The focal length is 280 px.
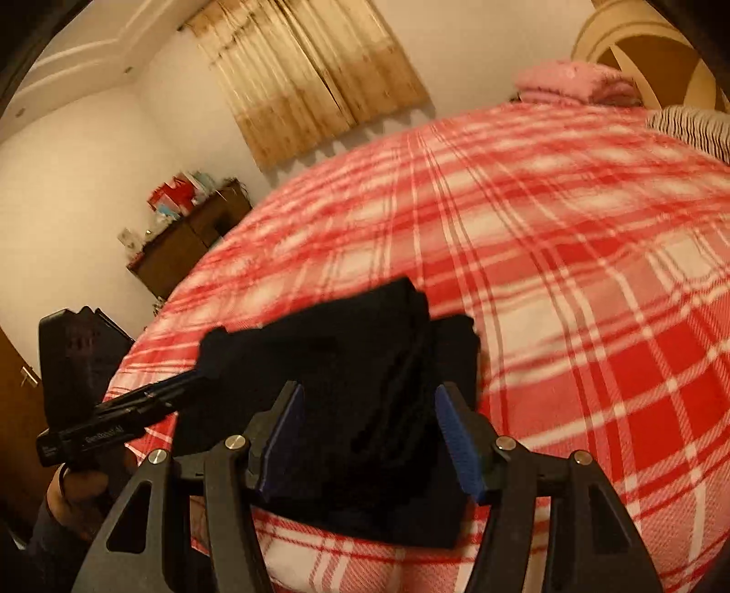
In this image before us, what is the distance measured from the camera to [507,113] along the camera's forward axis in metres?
0.78

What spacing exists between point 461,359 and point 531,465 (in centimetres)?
11.1

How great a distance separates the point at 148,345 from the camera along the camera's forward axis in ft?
1.59

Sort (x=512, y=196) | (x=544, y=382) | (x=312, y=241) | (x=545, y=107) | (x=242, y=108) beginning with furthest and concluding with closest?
(x=242, y=108), (x=545, y=107), (x=312, y=241), (x=512, y=196), (x=544, y=382)

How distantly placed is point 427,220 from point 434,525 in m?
0.34

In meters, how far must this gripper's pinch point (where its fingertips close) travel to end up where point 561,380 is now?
0.11

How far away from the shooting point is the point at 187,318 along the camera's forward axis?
50.1 cm

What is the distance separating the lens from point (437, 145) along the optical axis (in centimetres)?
67.2

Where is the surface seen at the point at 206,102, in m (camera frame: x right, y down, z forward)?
(-1.516, -1.987, 1.738)

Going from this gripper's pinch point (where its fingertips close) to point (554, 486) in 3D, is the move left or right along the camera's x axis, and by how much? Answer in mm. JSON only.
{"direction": "right", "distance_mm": 52}

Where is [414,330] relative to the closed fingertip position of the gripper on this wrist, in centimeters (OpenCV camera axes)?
(2.7, -2.7, 3.6)

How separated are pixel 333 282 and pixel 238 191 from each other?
2.54 meters

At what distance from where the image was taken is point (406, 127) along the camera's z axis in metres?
1.87

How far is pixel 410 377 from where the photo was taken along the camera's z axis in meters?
0.14

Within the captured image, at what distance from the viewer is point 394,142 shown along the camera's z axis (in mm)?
995

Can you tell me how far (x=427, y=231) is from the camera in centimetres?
33.7

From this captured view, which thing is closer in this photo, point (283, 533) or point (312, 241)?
point (283, 533)

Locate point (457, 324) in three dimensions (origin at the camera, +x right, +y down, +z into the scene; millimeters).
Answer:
(62, 7, 189)

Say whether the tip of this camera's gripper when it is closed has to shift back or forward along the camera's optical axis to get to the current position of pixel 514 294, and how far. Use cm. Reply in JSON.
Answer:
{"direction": "forward", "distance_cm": 6.9}

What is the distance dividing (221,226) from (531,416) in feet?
8.75

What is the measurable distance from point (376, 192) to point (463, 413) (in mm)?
535

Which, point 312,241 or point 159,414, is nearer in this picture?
point 159,414

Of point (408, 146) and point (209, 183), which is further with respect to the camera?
point (209, 183)

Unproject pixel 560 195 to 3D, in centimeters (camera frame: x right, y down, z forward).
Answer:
(24.8, -15.3, 27.6)

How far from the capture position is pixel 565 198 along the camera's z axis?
26.7cm

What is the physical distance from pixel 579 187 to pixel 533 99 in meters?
1.15

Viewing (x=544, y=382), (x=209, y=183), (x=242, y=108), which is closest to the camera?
(x=544, y=382)
